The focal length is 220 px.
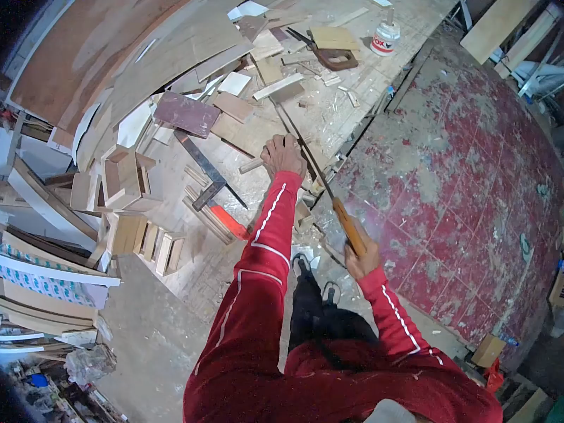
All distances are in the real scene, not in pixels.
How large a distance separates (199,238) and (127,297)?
143.8 centimetres

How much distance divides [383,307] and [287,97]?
0.578 meters

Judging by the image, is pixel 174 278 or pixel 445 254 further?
pixel 445 254

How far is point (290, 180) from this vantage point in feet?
1.549

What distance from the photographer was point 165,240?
1.655 feet

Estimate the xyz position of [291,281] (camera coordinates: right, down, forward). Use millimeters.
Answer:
(54, 405, 1217)

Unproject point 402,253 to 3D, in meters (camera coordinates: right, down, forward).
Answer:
(0.670, 0.230, 1.061)

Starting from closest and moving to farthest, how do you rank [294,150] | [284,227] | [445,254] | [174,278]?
[284,227] → [294,150] → [174,278] → [445,254]

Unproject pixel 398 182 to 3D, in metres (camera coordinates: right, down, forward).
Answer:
(0.655, -0.166, 1.089)

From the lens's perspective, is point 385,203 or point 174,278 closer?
point 174,278

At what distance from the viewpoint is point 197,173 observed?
0.576 metres

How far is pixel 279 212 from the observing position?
43.2 cm

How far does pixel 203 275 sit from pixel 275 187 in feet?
1.075

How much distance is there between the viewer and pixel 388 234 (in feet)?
3.574

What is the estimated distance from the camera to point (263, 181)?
56.1 cm

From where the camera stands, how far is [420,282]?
103.6 centimetres

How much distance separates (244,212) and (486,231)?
1564 mm

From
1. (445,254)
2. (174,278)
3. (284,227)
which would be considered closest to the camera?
(284,227)

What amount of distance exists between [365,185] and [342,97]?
664mm

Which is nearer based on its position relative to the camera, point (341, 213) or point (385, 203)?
point (341, 213)

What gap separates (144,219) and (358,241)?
0.582 meters

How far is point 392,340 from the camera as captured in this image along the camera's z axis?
1.061 ft

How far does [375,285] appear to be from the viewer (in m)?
0.385
